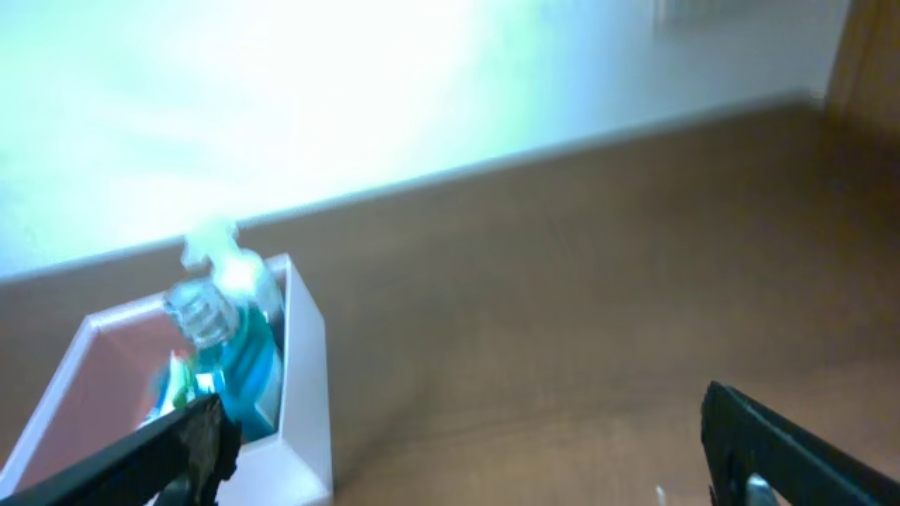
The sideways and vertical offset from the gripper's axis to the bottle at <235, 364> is 0.133 metres to the left and 0.112 metres down.
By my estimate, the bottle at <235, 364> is 0.285 metres from the camera.
